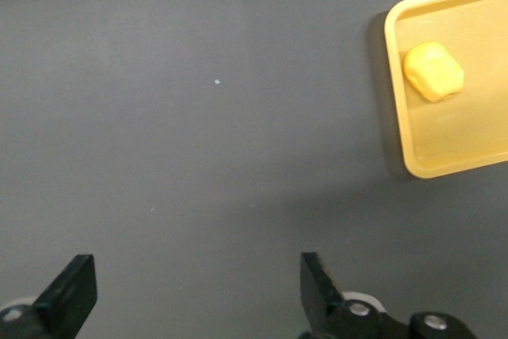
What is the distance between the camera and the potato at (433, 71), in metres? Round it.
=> 0.49 m
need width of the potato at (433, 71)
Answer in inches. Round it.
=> 3 in
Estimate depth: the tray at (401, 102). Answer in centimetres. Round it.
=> 51 cm
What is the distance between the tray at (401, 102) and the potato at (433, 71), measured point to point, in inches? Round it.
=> 2 in
